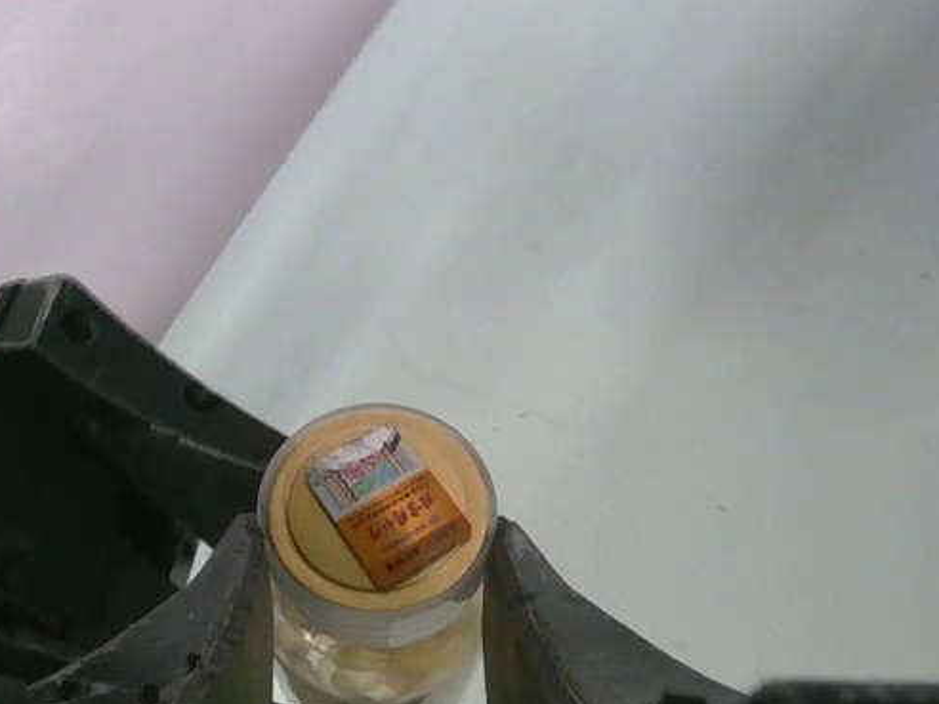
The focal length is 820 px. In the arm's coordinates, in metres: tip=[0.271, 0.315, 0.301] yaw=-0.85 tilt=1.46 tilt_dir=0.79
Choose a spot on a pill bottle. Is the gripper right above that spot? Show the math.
Pill bottle: at (376, 506)
Where the gripper would land: (389, 536)
Offset right in the picture: about 0.008 m
Offset up in the picture: about -0.004 m
Picture right, in the arm's axes = (cos(yaw), sin(yaw)) = (cos(-0.85), sin(-0.85)) = (0.660, -0.751)
Picture up, in the arm's axes = (-sin(yaw), cos(yaw)) = (0.751, 0.660)
Move = offset right * picture right + offset up * picture up = 0.008 * (0.660, -0.751) + (-0.004) * (0.751, 0.660) = (0.002, -0.009) m
Goal = tip + move = (0.271, 0.315) + (0.002, -0.009) = (0.273, 0.306) m
Distance to move = sqrt(0.002^2 + (-0.009)^2) = 0.009 m
Lined up (within 0.02 m)? 0.009 < 0.02, so yes
